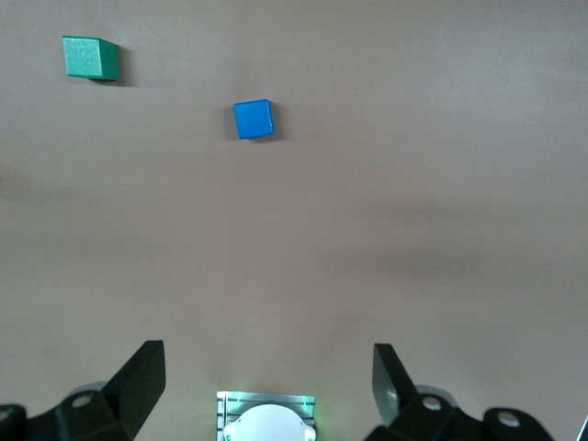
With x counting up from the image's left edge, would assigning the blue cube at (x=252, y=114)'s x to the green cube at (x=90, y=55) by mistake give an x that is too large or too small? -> too large
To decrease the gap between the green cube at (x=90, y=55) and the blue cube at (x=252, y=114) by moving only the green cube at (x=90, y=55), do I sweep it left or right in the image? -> right
